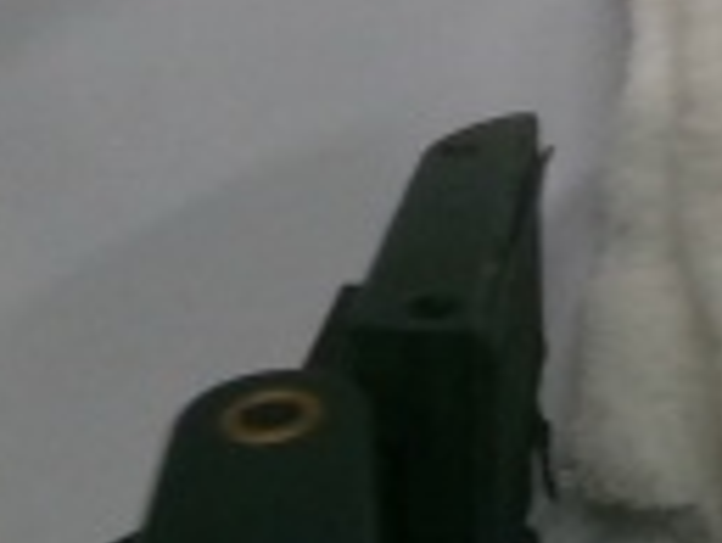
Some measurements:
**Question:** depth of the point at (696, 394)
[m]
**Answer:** ~0.108 m

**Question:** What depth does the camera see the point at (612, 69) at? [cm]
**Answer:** ~12.5 cm

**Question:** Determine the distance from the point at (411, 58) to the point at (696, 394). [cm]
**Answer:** ~4.5 cm

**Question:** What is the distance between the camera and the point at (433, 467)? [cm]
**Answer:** ~7.4 cm

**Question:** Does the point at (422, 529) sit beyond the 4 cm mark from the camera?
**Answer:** yes

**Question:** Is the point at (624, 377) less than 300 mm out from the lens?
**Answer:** yes

